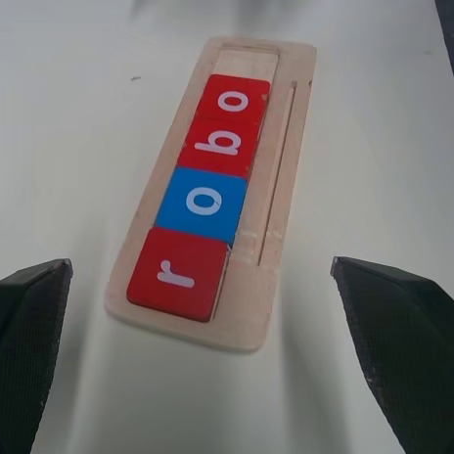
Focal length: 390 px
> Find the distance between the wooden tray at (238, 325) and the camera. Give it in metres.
0.131
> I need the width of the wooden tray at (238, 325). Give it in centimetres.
5.8
